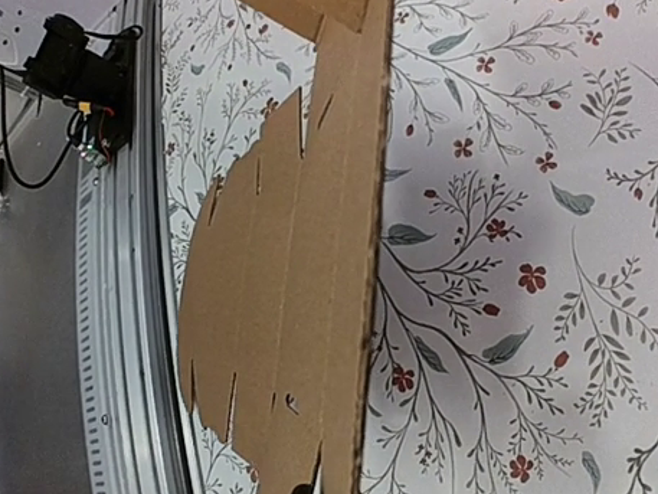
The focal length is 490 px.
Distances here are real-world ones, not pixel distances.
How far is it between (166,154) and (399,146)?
25.9cm

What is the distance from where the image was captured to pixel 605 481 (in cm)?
20.7

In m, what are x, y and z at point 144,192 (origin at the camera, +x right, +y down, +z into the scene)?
(-0.188, -0.056, 0.477)

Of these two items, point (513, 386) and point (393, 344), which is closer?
point (513, 386)

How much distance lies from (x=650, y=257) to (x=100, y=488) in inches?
19.80

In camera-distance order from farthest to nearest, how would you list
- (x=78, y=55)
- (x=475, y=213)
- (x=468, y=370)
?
(x=78, y=55), (x=475, y=213), (x=468, y=370)

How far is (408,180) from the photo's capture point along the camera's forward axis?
1.032 ft

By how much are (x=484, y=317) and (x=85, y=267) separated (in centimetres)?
43.7

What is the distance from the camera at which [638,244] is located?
22.7cm

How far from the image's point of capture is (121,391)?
42.7 cm

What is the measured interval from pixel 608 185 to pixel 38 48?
538 millimetres

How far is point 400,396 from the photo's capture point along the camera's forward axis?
0.927ft

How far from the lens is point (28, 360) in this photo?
555 millimetres

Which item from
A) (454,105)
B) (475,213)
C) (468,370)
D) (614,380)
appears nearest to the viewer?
(614,380)

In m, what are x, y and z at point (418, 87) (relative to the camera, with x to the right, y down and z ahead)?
(0.062, -0.111, 0.327)

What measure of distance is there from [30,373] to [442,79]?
588 millimetres

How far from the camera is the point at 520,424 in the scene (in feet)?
0.789

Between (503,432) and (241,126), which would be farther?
(241,126)

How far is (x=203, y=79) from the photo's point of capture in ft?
1.539

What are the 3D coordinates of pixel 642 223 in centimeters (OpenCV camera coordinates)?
(16.9, -1.3, 22.8)

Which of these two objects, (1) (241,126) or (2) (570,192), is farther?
(1) (241,126)

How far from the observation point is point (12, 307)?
619 millimetres

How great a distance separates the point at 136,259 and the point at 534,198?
365 millimetres
